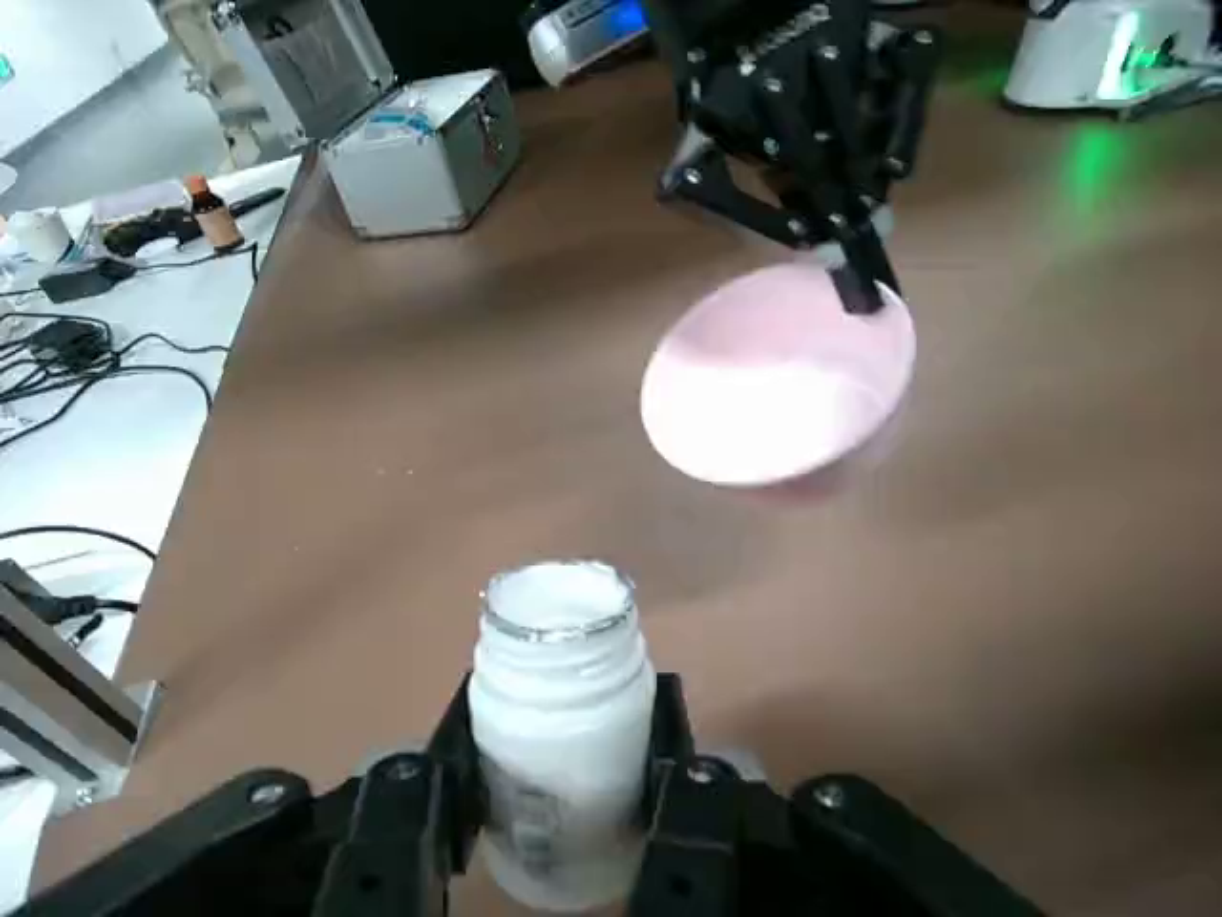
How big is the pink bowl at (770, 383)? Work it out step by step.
Actual size ≈ 11.8 cm
Edges: (644, 375), (909, 375)
Apparent size = 909 − 644 = 265 px
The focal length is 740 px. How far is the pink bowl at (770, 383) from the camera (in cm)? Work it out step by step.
Depth = focal length × actual size / apparent size = 740 × 11.8 / 265 = 33.0 cm
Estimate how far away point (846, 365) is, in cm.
32.9
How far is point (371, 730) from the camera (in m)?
0.408
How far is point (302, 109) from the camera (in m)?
0.890
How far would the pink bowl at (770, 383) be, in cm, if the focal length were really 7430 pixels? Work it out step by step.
Depth = focal length × actual size / apparent size = 7430 × 11.8 / 265 = 330.8 cm
